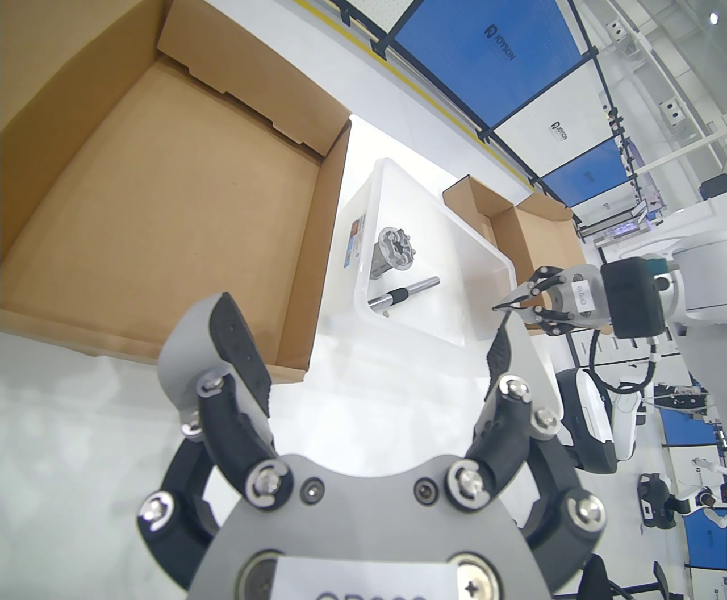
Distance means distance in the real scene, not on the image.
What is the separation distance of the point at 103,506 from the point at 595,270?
0.48 m

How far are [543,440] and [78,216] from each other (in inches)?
13.00

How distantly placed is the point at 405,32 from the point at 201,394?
269.7 centimetres

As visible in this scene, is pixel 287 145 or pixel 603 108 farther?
pixel 603 108

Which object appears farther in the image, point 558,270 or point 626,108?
point 626,108

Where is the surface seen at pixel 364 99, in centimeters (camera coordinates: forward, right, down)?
(156.0, 4.2, -119.7)

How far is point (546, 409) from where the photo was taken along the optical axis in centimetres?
7.8

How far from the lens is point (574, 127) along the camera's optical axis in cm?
271.6

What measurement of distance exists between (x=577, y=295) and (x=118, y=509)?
45.5cm

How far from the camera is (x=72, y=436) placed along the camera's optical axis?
0.565 feet

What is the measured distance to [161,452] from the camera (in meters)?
0.20

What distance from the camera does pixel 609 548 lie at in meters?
1.92

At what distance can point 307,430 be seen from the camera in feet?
0.88

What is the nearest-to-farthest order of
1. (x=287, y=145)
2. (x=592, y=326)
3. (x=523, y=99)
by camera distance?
(x=592, y=326), (x=287, y=145), (x=523, y=99)

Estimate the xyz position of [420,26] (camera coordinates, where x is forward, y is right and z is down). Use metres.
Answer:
(1.824, 0.455, -1.986)

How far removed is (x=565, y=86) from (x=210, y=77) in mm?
3396

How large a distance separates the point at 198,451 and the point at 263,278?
8.87 inches

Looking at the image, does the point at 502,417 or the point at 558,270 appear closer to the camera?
the point at 502,417

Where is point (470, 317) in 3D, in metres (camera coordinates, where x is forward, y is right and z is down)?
(0.491, 0.206, 0.027)

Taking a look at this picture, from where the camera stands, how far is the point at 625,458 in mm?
1794

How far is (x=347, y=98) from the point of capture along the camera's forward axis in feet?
4.78

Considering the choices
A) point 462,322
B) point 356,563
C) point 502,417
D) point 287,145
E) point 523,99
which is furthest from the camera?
point 523,99

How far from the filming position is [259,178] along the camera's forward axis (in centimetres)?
32.0
